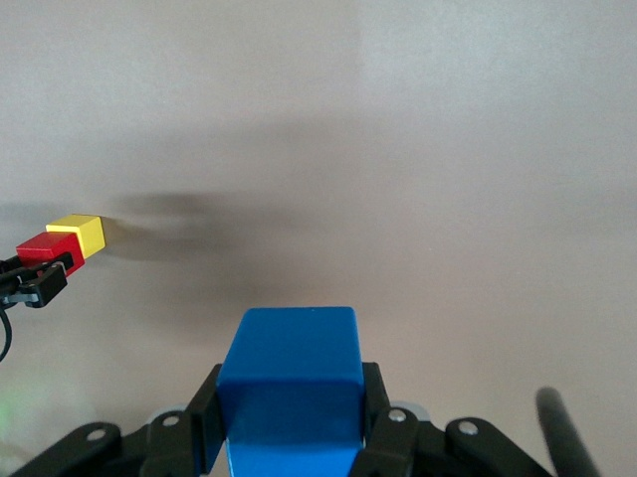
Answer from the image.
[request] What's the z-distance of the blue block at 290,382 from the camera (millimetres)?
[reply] 128 millimetres.
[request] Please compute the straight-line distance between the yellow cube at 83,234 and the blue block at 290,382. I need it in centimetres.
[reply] 52.1 centimetres.
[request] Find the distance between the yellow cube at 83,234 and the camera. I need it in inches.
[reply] 21.0 inches.
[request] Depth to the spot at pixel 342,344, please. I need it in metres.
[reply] 0.147 metres.
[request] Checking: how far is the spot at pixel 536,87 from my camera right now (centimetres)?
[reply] 44.4 centimetres.
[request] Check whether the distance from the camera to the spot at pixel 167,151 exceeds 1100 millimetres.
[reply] No.
